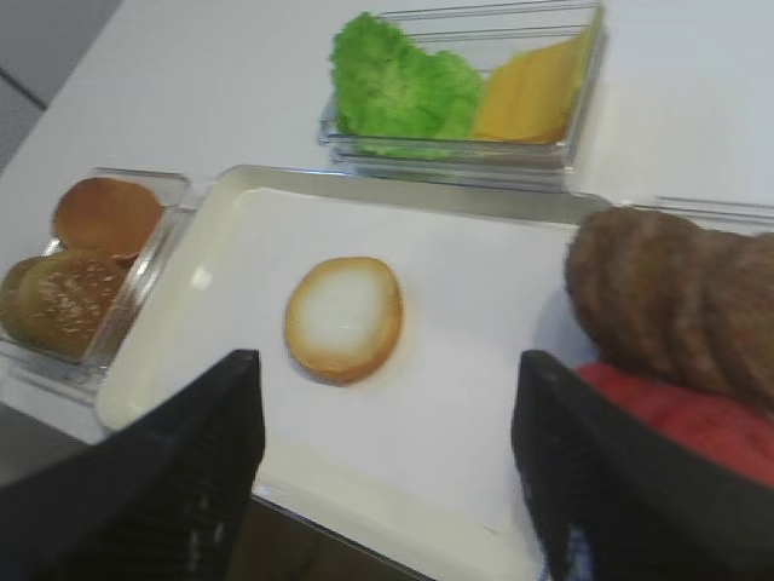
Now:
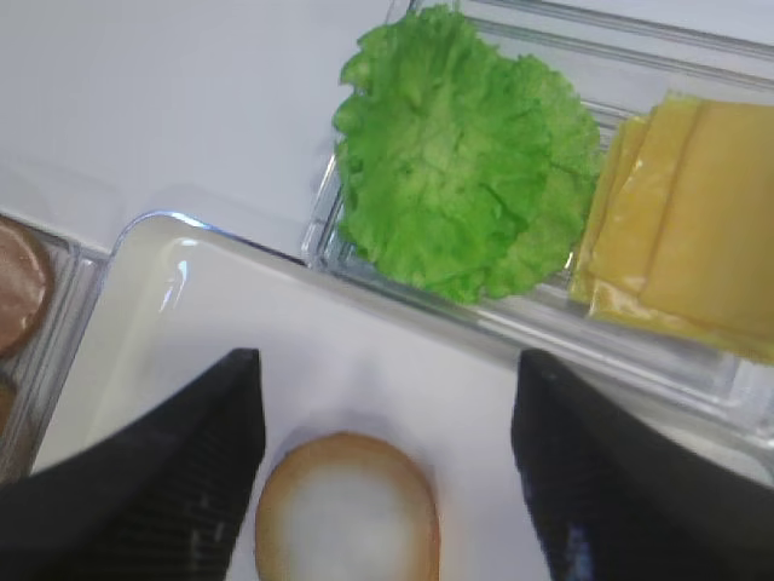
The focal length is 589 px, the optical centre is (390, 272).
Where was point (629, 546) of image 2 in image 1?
on the gripper
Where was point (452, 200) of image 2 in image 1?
[402, 114]
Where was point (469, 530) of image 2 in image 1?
[419, 304]
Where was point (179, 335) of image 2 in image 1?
[244, 241]
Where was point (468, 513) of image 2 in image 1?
[418, 295]
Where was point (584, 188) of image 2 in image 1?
[475, 102]
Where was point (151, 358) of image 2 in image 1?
[225, 257]
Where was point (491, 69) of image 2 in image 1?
[423, 57]
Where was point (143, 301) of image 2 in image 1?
[223, 228]
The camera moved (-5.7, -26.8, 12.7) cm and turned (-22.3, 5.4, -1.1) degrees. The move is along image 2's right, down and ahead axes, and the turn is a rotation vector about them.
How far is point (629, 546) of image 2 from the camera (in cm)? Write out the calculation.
Match in image 1: it moves with the camera, so can't triangulate
Estimated depth ≈ 6.9 cm
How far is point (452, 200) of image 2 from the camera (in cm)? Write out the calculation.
Match in image 1: (402, 114)
Lens distortion: small
Without the rotation = (402, 114) rotated by (22.3, -5.4, 1.1) degrees = (348, -178)
Disparity in y = -178 - 200 = -378 px
Pixels from centre = -178 - 272 = -450 px
Depth = (focal length × move down - pixels from centre × move ahead) / disparity = (589 × (-26.8) - (-450) × 12.7) / (-378) = (-15785.2 - (-5715)) / (-378) = -10070.2 / (-378) = 26.6 cm
